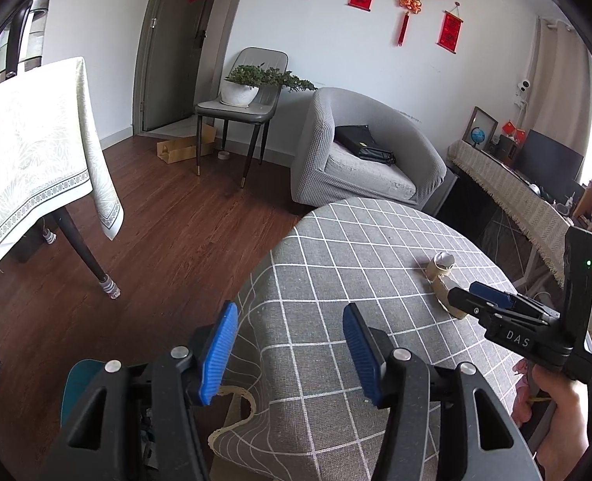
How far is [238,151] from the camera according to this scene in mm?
1679

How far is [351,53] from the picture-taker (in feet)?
3.772

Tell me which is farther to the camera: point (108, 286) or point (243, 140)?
point (243, 140)

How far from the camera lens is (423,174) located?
1.048 meters

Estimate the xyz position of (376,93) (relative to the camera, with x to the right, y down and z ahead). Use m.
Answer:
(0.527, -0.957, 1.287)

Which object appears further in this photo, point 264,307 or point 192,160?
point 192,160

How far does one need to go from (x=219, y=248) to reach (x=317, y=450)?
895 mm

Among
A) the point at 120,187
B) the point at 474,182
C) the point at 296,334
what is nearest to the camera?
the point at 296,334

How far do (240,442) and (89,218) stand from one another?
47.69 inches

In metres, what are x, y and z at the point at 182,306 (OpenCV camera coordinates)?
(-0.367, 0.214, 0.696)

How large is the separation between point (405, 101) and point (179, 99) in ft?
7.199

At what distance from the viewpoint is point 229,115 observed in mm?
1103

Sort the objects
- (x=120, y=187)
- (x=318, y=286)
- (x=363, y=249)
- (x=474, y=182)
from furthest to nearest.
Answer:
(x=474, y=182), (x=120, y=187), (x=363, y=249), (x=318, y=286)

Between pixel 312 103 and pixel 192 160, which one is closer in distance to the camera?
pixel 312 103

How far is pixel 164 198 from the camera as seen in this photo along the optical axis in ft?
3.597

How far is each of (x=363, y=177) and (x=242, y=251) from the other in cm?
61.7

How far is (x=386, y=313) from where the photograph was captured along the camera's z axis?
21.1cm

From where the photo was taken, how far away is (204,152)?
60.62 inches

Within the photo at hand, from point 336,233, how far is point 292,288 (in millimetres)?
109

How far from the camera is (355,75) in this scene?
123.8cm

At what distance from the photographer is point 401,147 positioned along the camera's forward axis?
3.938ft

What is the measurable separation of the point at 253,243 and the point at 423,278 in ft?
2.675

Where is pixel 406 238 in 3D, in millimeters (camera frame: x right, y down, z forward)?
(162, -3, 327)
